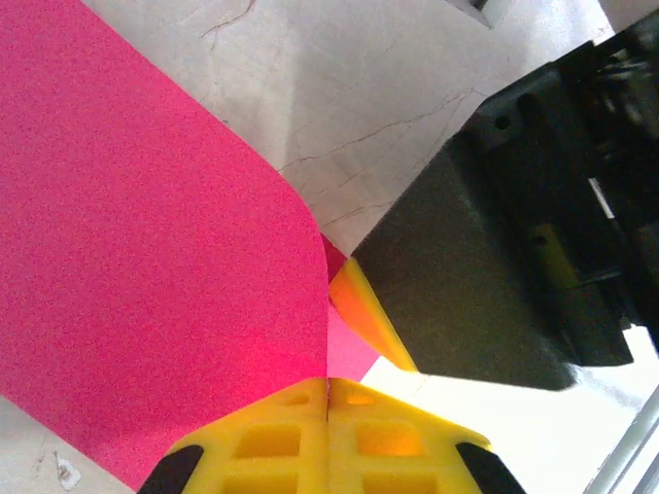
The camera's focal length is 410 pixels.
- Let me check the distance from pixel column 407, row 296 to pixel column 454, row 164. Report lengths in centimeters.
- 3.3 cm
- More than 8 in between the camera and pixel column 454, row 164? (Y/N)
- N
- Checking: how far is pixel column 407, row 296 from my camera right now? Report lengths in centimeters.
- 9.7 cm
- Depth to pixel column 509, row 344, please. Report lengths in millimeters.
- 88 mm
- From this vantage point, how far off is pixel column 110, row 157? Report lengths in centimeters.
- 12.0 cm
